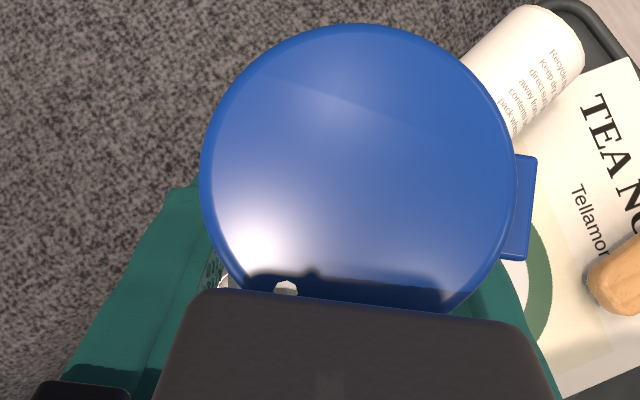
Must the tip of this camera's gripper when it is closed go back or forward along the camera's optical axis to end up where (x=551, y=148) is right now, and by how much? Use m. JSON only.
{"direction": "forward", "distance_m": 0.225}

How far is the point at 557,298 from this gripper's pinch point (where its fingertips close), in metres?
0.277

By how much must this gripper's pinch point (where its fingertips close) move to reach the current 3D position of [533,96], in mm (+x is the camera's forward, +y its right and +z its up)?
(172, 126, 54)

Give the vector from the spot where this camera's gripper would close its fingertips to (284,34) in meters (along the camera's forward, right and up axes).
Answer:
(0.411, -0.039, 0.161)

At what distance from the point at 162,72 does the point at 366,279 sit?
0.542 m

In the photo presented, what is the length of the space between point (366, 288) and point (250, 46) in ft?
1.770

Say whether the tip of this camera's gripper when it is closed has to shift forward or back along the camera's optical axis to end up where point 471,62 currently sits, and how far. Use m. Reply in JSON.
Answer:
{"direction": "forward", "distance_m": 0.177}

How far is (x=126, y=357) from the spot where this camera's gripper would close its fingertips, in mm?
97

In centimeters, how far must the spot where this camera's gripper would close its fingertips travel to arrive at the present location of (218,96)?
42.3

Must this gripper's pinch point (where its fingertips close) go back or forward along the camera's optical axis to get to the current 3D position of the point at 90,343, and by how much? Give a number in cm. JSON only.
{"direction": "back", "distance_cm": 8.4}

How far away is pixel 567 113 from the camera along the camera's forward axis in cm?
39.7

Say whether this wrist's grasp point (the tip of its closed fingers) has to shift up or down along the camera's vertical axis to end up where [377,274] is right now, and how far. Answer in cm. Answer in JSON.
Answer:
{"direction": "down", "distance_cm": 1.8}

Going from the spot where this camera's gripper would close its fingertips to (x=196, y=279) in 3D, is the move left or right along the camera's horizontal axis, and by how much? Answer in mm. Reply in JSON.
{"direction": "left", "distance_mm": 25}

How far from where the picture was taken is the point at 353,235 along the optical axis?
6.7 cm

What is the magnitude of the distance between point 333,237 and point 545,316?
0.357 m

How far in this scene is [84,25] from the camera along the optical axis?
56.7 cm

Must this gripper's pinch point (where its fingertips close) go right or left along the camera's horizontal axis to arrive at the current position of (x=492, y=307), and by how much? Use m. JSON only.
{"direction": "right", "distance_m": 0.029}

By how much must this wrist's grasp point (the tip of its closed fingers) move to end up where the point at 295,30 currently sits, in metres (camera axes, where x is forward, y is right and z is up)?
(0.412, -0.028, 0.166)

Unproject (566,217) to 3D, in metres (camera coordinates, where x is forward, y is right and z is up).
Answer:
(0.389, 0.170, -0.012)

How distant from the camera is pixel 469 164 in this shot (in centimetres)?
6.8
